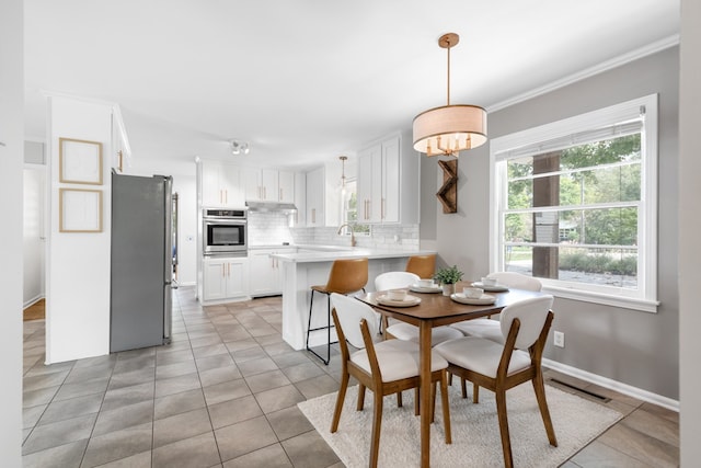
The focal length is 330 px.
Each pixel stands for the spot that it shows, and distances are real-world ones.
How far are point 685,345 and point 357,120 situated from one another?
346 centimetres

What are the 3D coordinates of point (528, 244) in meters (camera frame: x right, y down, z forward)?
(1.72, 0.11, 3.16)

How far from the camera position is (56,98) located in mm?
3062

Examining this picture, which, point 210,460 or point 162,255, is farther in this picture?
point 162,255

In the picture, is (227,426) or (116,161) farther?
(116,161)

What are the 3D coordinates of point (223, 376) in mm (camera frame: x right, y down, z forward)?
(-1070, 1205, 2771)

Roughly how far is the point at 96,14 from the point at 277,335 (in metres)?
3.19

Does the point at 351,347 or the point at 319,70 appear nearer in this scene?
the point at 319,70

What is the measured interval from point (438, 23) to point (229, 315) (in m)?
4.38

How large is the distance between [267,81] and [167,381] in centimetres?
266

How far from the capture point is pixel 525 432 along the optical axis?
197 cm

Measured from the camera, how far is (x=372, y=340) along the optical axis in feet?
5.40

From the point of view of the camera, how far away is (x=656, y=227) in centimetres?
230

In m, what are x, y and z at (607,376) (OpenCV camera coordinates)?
(2.01, 1.11, 2.56)

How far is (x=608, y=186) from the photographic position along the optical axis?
8.68 feet

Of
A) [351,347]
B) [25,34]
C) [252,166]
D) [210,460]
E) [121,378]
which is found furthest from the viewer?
[252,166]

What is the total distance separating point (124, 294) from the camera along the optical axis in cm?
336

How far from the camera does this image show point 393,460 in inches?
67.7

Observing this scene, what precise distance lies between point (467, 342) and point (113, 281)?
11.1ft

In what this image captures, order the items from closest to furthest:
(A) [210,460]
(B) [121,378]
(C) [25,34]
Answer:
(A) [210,460]
(C) [25,34]
(B) [121,378]

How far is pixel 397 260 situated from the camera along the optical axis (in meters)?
4.05

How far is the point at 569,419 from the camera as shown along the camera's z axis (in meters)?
2.12

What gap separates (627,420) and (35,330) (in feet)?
19.1
